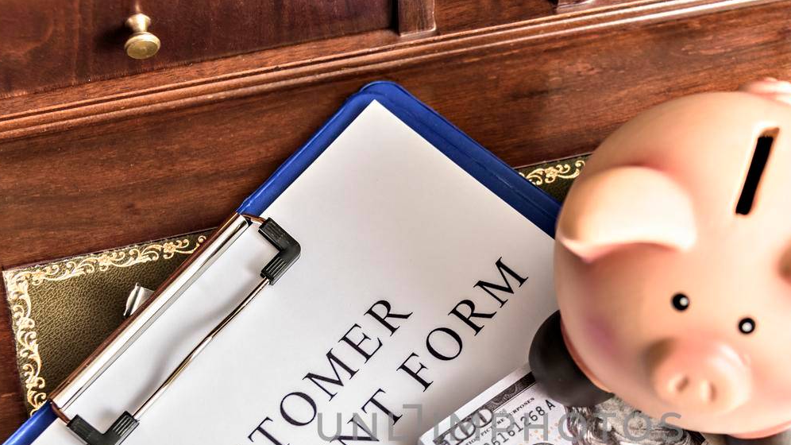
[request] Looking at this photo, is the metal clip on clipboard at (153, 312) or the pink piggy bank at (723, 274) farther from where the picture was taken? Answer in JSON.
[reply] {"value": "metal clip on clipboard"}
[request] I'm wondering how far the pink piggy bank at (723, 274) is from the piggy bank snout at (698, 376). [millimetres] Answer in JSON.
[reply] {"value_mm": 26}
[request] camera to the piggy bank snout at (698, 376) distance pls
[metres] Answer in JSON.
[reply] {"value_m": 0.357}
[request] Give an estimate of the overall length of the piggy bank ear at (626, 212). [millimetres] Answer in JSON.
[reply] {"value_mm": 33}
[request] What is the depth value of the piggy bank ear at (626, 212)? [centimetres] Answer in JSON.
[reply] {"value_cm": 34.9}
